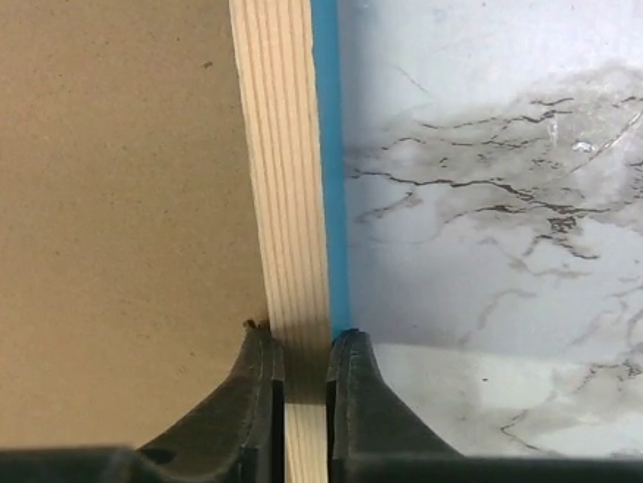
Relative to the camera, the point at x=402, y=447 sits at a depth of 7.5 centimetres.
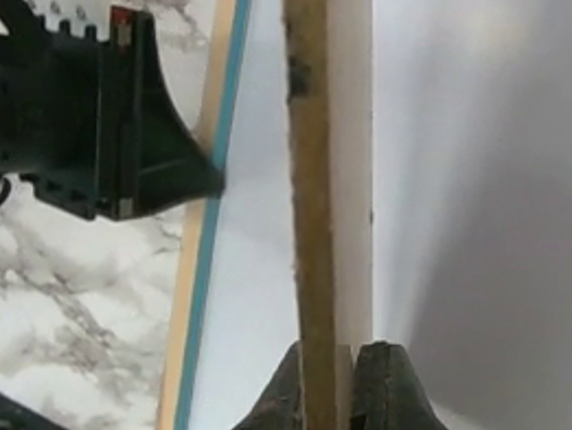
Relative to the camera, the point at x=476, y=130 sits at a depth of 41.6 centimetres.
